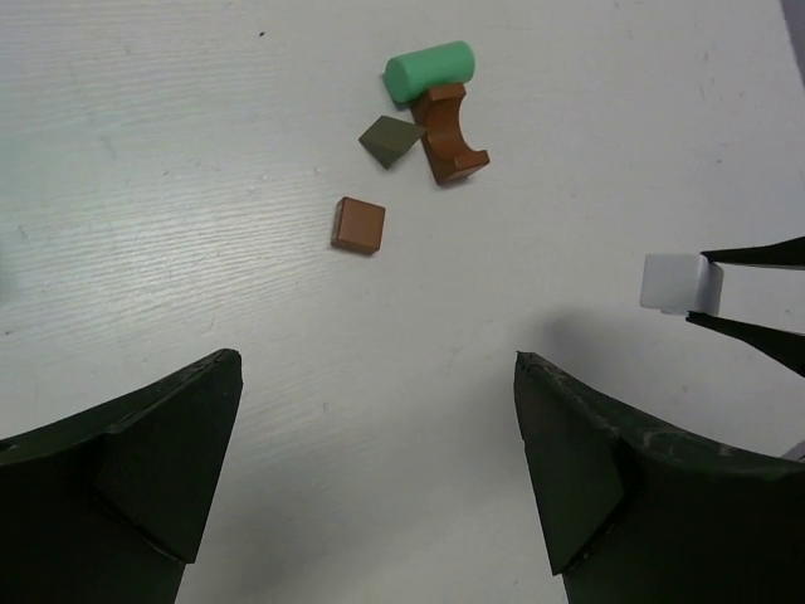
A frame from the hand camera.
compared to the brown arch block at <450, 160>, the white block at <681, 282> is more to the right in this shot.
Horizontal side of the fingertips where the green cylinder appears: right
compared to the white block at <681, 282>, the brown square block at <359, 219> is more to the left in this shot.
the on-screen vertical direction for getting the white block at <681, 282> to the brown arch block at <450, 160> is up
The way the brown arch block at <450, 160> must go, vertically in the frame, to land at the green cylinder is up.
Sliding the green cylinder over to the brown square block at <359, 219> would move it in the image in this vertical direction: down.
